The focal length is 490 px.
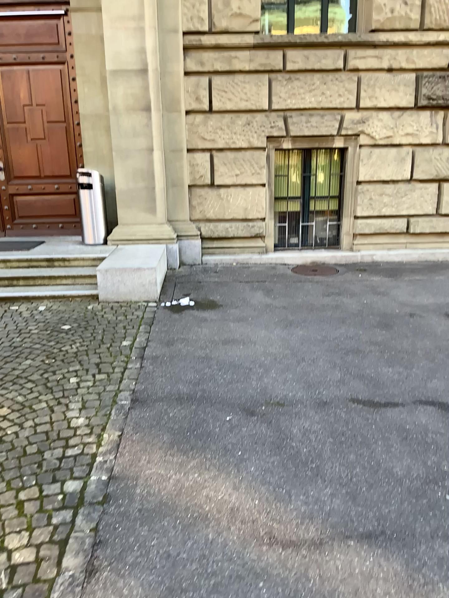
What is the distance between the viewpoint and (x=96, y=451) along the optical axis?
2828 millimetres

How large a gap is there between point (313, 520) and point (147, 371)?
1.89m

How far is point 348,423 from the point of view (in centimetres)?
309

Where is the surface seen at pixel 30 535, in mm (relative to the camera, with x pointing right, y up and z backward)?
(-862, -1084, -2209)

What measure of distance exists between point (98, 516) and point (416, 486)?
1580 mm

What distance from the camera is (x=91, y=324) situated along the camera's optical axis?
15.5 feet

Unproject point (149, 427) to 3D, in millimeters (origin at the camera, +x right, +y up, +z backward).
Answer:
(-456, -835, -3055)

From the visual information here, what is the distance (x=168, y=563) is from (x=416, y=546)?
1.06 meters

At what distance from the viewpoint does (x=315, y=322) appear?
4730mm

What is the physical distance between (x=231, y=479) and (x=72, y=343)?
2.28m

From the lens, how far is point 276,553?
2074 millimetres

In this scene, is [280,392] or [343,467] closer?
[343,467]

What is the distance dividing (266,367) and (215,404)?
689mm

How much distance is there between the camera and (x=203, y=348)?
166 inches

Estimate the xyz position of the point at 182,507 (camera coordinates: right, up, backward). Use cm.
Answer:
(-20, -103, -237)

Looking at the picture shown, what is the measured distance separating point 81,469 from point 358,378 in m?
2.05

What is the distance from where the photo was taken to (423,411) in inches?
126

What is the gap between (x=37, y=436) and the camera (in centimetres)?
297

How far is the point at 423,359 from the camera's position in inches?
156
